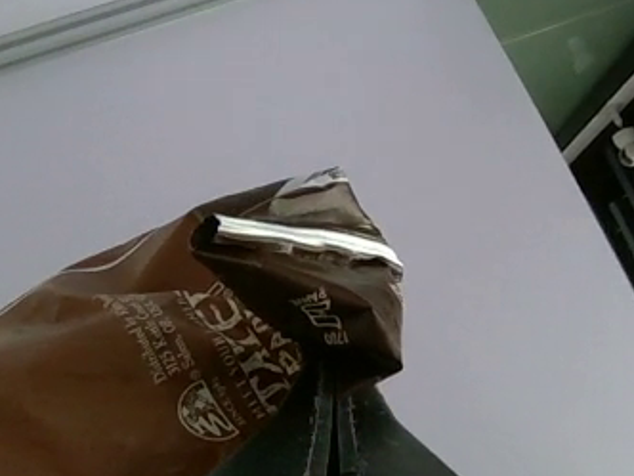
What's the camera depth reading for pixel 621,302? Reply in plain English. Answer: The depth is 870 mm.
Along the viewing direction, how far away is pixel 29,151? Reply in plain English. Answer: About 885 mm.
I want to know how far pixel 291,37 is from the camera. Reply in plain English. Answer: Maybe 953 mm.
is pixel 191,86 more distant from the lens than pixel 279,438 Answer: Yes.
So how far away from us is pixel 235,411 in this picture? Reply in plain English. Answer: Estimated at 135 mm.
